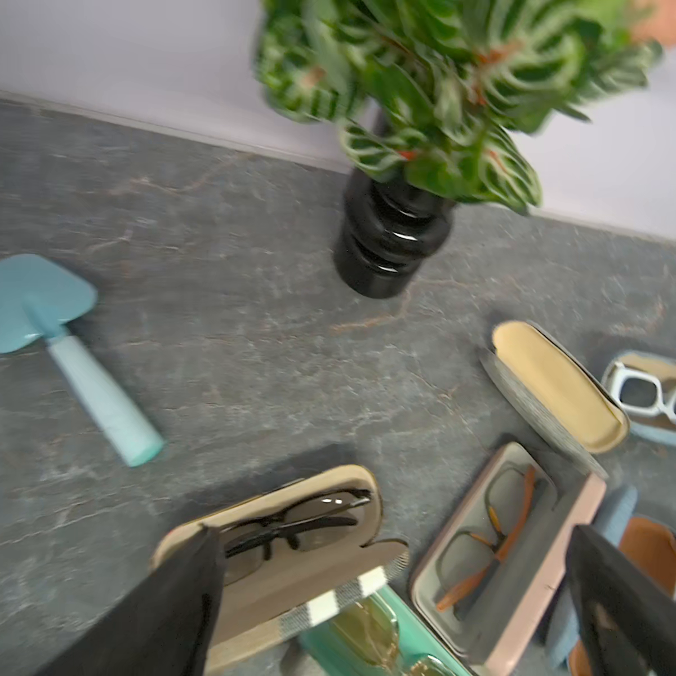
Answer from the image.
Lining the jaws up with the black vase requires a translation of 12 millimeters right and 22 millimeters up.
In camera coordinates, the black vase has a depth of 320 millimeters.
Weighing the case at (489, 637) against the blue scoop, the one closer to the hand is the case.
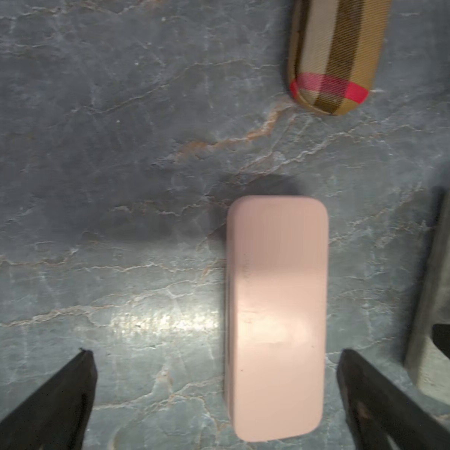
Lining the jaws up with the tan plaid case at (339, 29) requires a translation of 81 millimeters right and 118 millimeters up.
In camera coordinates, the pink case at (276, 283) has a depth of 169 millimeters.
